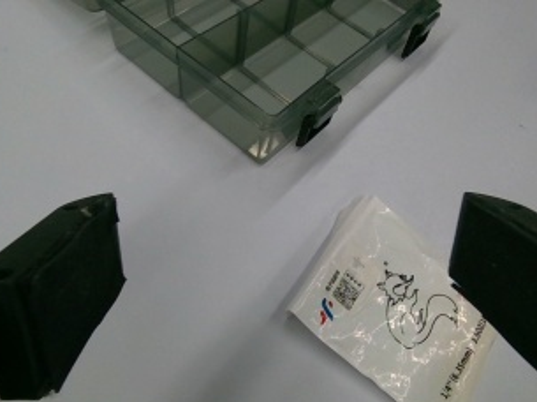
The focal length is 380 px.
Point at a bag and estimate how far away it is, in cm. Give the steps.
Location: (391, 312)
Endpoints: (326, 250), (474, 376)
Size in the image = √((474 - 326)² + (376 - 250)²) = 194 px
Actual size ≈ 8.6 cm
Depth = focal length × actual size / size in the image = 380 × 8.6 / 194 = 16.8 cm
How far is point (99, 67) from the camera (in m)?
0.231
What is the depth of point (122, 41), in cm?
22.6
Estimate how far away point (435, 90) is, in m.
0.260
